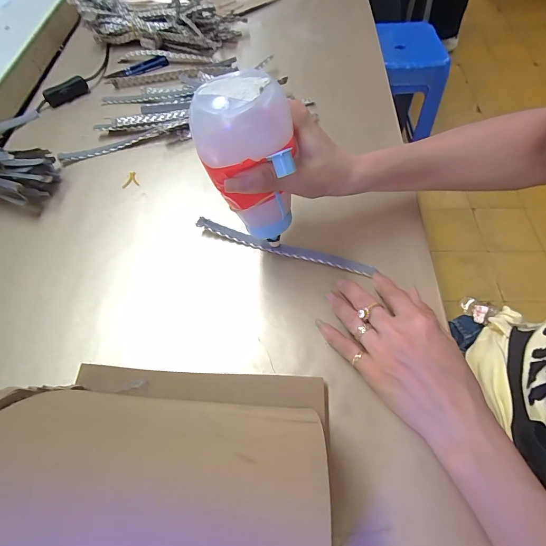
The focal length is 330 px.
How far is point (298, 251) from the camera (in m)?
0.334
